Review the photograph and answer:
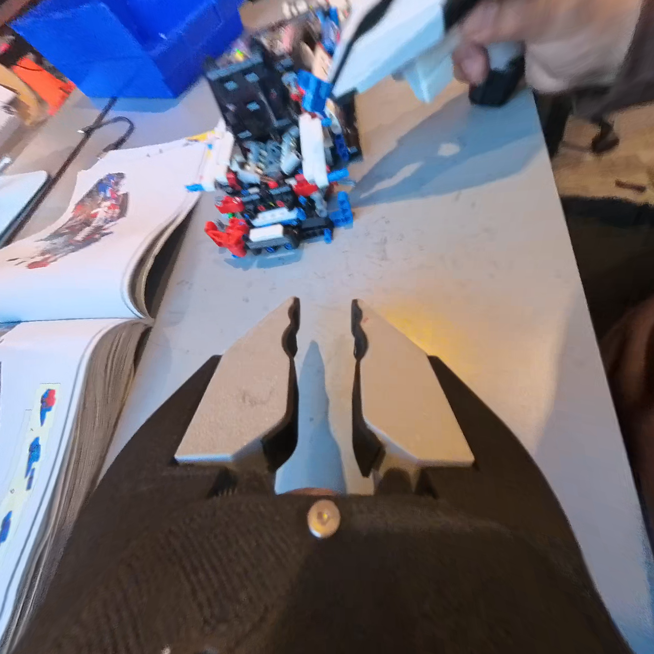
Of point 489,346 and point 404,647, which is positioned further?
point 489,346

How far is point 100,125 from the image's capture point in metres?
0.435

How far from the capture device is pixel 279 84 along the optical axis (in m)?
0.188

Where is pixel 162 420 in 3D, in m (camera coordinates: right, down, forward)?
(-0.043, 0.025, 0.072)

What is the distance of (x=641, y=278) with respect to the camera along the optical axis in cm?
22.0

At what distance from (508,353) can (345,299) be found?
3.96 inches

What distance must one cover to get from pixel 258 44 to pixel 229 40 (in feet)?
1.305

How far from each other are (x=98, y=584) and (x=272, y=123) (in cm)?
25.7

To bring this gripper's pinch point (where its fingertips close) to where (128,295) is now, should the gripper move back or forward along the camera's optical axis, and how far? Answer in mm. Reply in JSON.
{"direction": "forward", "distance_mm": 51}

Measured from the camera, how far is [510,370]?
0.145 m

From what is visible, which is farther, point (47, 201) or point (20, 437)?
point (47, 201)

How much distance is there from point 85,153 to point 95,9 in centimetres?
16.7

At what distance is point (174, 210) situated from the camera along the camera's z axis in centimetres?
27.4

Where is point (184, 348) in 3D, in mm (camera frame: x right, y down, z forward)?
(-108, 16, 207)

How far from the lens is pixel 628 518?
11.1cm

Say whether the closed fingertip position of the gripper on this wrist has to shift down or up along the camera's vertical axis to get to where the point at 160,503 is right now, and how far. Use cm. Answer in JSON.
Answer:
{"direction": "down", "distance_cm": 5.1}

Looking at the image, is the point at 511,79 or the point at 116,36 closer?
the point at 511,79

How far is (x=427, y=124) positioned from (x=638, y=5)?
124 mm

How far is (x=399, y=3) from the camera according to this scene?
0.144m

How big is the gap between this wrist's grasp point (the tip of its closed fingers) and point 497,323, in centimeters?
9.9

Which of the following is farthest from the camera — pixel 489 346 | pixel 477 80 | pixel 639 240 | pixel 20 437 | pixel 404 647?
pixel 639 240

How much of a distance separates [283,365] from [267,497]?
0.043 meters

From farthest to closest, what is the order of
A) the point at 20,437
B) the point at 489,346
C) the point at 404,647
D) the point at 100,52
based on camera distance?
the point at 100,52 > the point at 20,437 > the point at 489,346 > the point at 404,647

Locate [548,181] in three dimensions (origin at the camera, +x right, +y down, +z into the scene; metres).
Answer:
(0.150, -0.098, 0.186)

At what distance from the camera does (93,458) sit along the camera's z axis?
17.8 cm

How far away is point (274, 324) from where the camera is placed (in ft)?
0.358

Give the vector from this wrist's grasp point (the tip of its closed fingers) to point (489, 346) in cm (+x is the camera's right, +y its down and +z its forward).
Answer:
(9.1, 2.6, 0.0)
